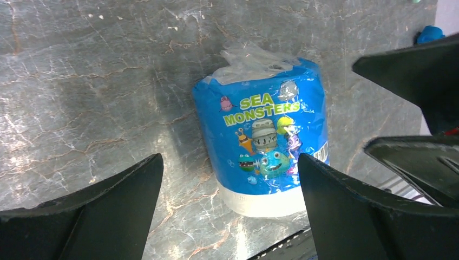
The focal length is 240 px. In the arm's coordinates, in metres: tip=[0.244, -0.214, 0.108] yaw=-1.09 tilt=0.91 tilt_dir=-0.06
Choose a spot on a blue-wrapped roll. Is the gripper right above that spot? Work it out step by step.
Blue-wrapped roll: at (262, 135)
Where the gripper would land: (175, 138)
Gap right in the picture ≈ 0.028 m
Gap up in the picture ≈ 0.012 m
Picture right, in the arm's axes = (cos(yaw), sin(yaw)) = (cos(-1.09), sin(-1.09)) = (0.462, -0.887)
Picture up, in the arm's axes = (-sin(yaw), cos(yaw)) = (0.887, 0.462)
Move = gap right · picture right + gap up · picture up = 0.028 · (0.462, -0.887) + 0.012 · (0.887, 0.462) = (0.024, -0.019) m
Target = tip + move = (0.244, -0.214) + (0.024, -0.019) = (0.268, -0.233) m
Length of the move = √(0.024² + (-0.019)²) = 0.031 m
Lined up (within 0.02 m)? 0.031 ≥ 0.02, so no
